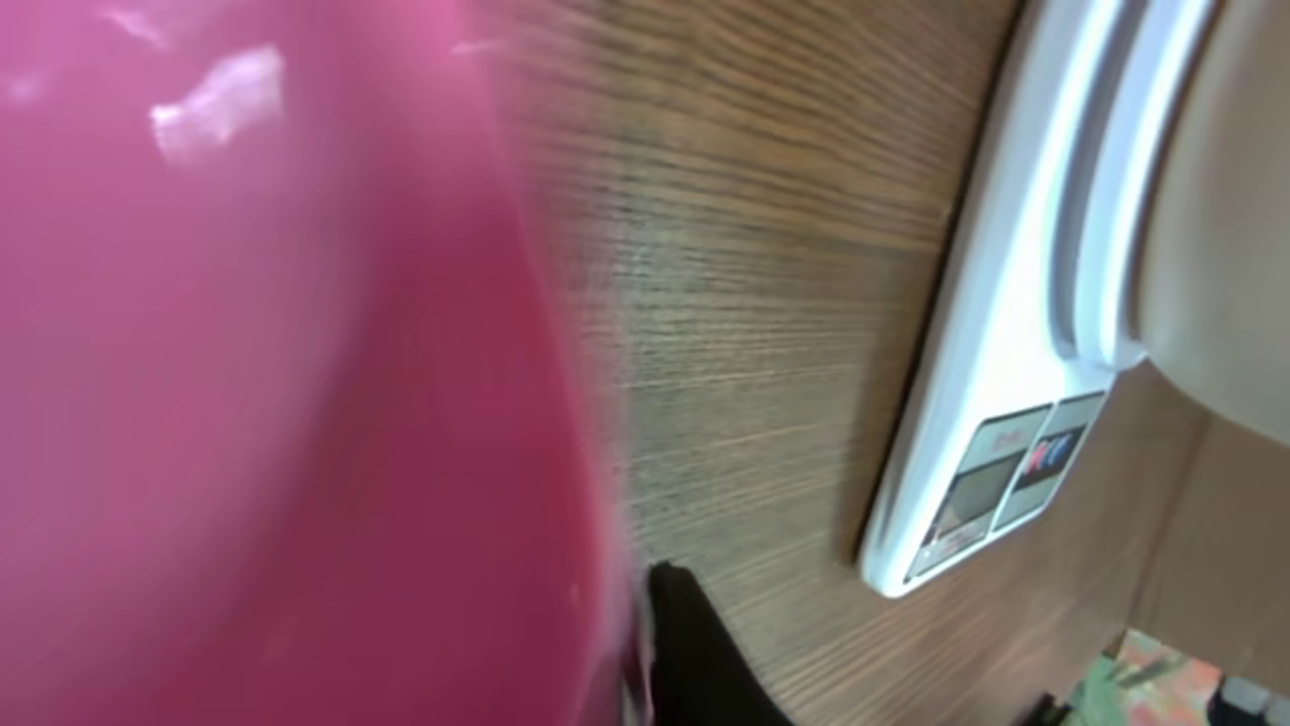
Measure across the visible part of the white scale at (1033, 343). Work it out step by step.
Real size ~ 5.0 cm
Opposite edges: (948, 268), (1126, 321)
Size in pixels = sqrt((1126 - 948)**2 + (321 - 268)**2) = 186 px
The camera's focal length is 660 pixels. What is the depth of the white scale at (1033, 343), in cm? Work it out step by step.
Distance = focal length * real size / size in pixels = 660 * 5.0 / 186 = 17.7 cm
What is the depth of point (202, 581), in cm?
7.5
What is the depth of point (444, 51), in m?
0.077
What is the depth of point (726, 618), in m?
0.161
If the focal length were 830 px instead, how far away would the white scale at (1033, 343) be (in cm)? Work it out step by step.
Distance = focal length * real size / size in pixels = 830 * 5.0 / 186 = 22.3 cm
